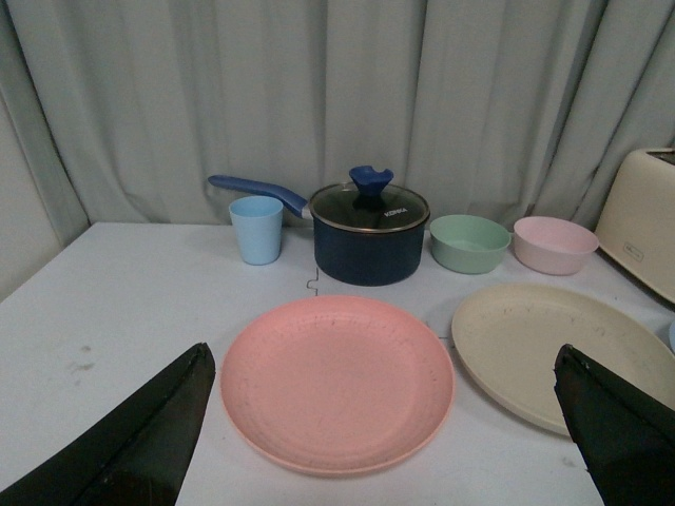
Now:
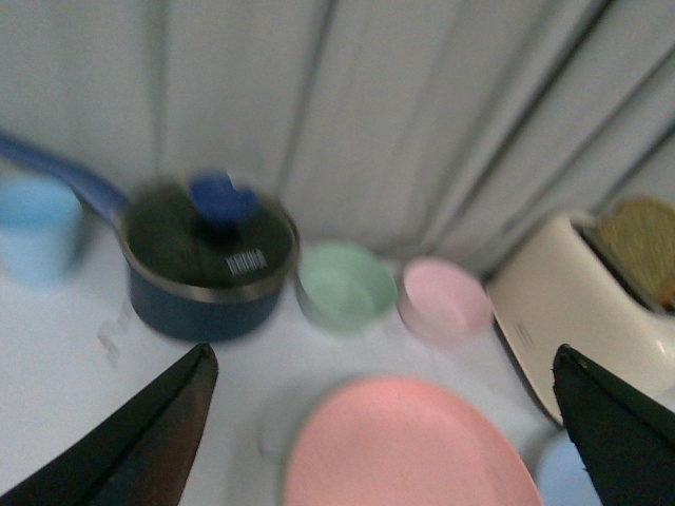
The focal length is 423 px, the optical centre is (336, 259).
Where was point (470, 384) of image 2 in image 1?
[593, 294]
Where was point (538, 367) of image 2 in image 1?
[653, 270]
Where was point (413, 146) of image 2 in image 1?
[495, 124]
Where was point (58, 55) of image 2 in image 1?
[266, 120]
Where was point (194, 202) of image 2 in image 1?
[356, 182]
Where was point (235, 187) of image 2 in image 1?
[377, 171]
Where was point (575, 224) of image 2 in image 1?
[651, 152]
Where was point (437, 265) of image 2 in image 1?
[540, 219]
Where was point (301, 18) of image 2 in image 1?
[402, 57]
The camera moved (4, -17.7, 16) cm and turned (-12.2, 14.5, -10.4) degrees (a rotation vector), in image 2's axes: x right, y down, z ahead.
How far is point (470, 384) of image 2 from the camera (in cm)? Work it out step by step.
Match in image 1: (593, 294)
Lens distortion: small
With the camera's turn undone = (593, 294) rotated by (12.2, -14.5, 10.4) degrees = (462, 237)
Disparity in y = 237 - 384 = -147 px
Pixels from centre = 237 - 259 = -22 px
Depth = (focal length * move down - pixels from centre * move ahead) / disparity = (423 * (-17.7) - (-22) * 16) / (-147) = (-7487.1 - (-352)) / (-147) = -7135.1 / (-147) = 48.5 cm
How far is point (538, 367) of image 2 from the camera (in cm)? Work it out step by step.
Match in image 1: (653, 270)
Lens distortion: small
With the camera's turn undone = (653, 270) rotated by (12.2, -14.5, 10.4) degrees = (513, 225)
Disparity in y = 225 - 367 = -142 px
Pixels from centre = 225 - 259 = -34 px
Depth = (focal length * move down - pixels from centre * move ahead) / disparity = (423 * (-17.7) - (-34) * 16) / (-142) = (-7487.1 - (-544)) / (-142) = -6943.1 / (-142) = 48.9 cm
